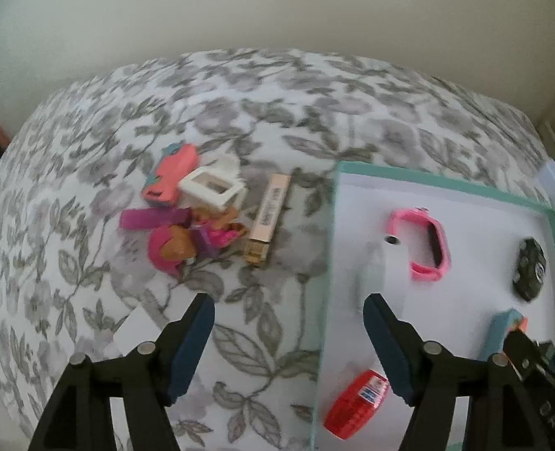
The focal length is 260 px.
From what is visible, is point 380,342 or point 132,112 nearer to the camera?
point 380,342

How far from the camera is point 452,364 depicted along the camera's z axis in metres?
0.06

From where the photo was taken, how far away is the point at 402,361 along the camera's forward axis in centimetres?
6.7

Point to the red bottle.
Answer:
[357,405]

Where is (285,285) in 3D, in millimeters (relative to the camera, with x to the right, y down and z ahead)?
(6, 47, 194)

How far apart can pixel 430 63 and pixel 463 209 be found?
32.7cm

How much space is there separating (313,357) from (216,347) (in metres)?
0.07

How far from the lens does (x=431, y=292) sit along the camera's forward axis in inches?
6.99

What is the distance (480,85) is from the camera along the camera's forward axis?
12.78 inches

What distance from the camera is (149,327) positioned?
0.16 m

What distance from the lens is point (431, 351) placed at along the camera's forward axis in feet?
0.21

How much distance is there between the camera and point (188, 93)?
1.051 ft

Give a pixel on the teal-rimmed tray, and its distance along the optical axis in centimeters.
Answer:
(446, 182), 19.8 centimeters

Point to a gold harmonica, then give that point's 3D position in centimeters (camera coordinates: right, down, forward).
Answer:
[270,218], at (-0.6, -0.5, 19.9)

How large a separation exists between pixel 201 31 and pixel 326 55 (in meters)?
0.26

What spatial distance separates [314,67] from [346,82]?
58 mm

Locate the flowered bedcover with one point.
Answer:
(247, 121)

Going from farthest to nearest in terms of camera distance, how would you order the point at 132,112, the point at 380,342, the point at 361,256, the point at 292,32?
1. the point at 292,32
2. the point at 132,112
3. the point at 361,256
4. the point at 380,342

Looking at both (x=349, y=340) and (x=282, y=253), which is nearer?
(x=349, y=340)

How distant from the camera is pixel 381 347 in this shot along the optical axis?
3.36 inches

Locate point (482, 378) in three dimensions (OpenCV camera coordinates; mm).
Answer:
(63, 48, 49)
